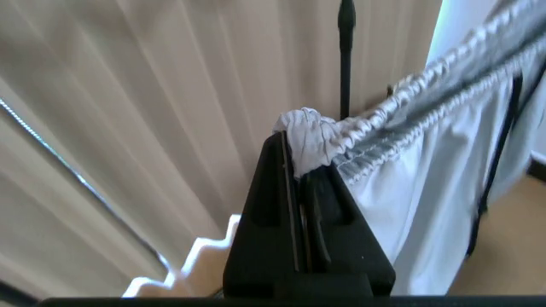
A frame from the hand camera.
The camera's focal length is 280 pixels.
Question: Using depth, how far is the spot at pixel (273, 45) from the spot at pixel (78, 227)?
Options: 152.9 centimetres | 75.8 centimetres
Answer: 75.8 centimetres

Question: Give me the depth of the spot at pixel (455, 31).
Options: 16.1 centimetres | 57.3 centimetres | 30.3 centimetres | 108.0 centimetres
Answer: 108.0 centimetres

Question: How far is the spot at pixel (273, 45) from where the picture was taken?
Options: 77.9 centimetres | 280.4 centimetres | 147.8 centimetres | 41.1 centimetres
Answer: 77.9 centimetres

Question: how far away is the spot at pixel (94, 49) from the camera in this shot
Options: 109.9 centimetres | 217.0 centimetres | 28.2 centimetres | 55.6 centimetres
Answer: 55.6 centimetres

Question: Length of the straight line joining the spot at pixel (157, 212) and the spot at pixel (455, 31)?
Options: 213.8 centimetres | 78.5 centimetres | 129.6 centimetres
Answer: 129.6 centimetres

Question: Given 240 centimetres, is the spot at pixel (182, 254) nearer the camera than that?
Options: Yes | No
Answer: Yes

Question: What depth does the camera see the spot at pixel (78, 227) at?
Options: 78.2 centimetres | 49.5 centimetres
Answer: 78.2 centimetres

